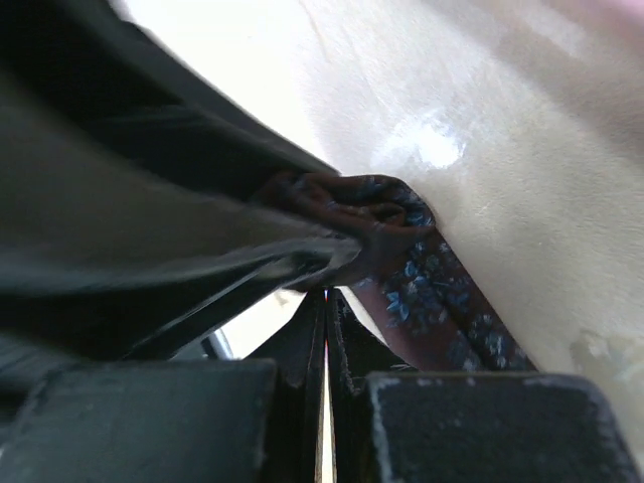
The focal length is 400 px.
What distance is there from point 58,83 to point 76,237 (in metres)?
0.041

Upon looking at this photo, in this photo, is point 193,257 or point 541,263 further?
point 541,263

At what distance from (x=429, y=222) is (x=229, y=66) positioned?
164 millimetres

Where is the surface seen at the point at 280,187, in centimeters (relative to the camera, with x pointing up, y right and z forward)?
(1.7, -1.4, 11.2)

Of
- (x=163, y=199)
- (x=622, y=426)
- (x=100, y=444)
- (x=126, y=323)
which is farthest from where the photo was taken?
(x=622, y=426)

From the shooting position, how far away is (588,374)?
5.02 inches

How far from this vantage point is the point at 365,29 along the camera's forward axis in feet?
0.562

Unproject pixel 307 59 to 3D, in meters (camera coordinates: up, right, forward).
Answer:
(0.094, -0.011, 0.196)

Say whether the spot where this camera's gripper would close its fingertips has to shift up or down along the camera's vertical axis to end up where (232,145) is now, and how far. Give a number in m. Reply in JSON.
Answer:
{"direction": "up", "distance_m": 0.043}

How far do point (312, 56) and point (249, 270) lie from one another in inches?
5.38

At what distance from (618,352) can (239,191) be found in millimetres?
126

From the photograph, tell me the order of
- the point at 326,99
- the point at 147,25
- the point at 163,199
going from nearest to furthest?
the point at 163,199, the point at 326,99, the point at 147,25

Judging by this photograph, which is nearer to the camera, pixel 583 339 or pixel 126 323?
pixel 126 323

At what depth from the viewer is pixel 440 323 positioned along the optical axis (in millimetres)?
150

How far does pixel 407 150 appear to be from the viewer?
0.539 ft

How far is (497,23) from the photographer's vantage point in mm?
135

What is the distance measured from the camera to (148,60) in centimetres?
7.7

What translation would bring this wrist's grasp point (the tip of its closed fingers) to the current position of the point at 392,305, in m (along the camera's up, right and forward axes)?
(-0.006, 0.027, 0.013)

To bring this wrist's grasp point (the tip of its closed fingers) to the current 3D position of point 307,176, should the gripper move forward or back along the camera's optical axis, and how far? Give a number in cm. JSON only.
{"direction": "back", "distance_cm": 3.3}

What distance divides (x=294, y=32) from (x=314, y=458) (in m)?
0.199

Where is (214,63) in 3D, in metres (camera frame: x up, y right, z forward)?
(0.116, -0.073, 0.249)

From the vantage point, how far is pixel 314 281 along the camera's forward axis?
0.134 meters

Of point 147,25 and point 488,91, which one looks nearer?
point 488,91

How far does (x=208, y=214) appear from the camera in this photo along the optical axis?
73 millimetres

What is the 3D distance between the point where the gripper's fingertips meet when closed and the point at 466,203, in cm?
6.3

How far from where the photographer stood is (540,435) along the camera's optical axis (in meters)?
0.030
